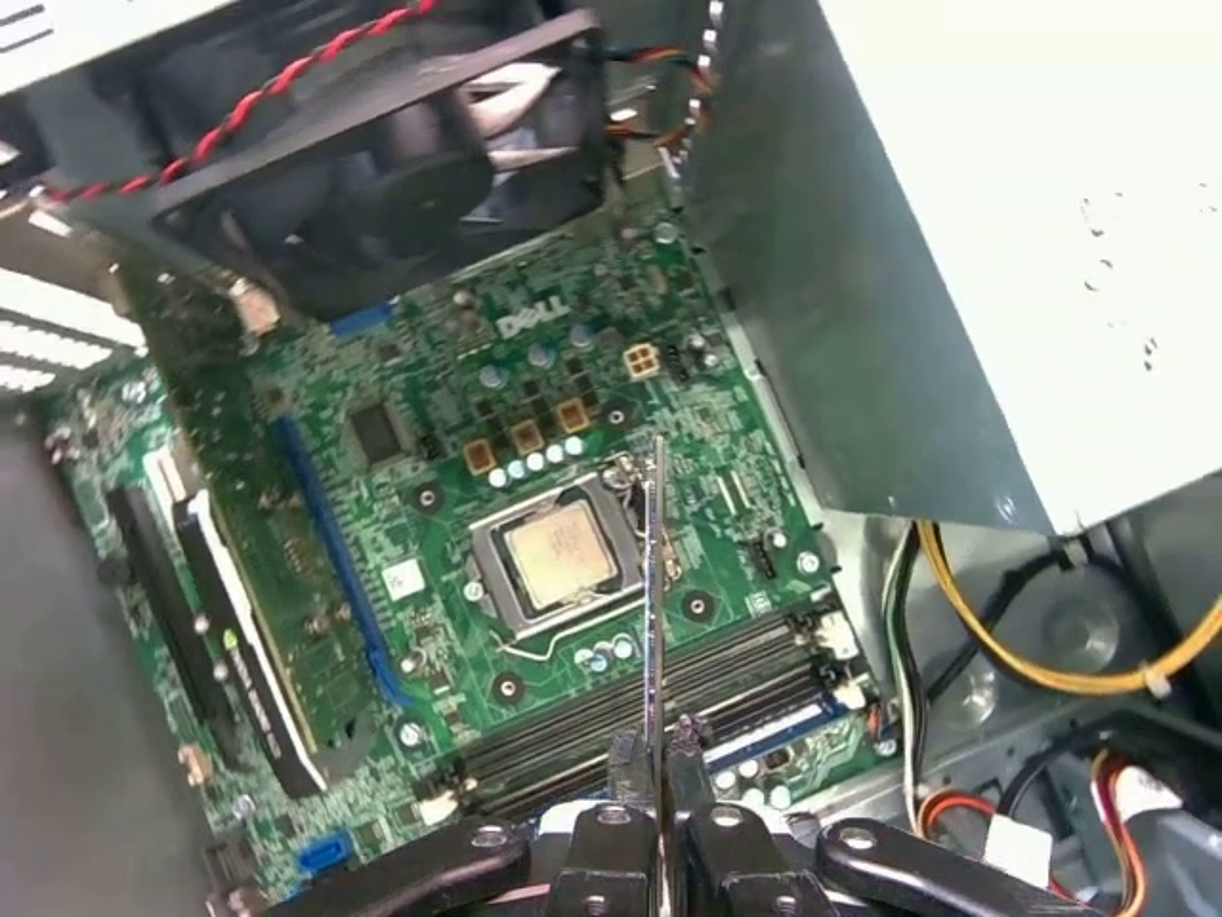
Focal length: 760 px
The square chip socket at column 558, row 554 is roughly 56 millimetres across.
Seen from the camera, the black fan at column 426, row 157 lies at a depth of 166 millimetres.
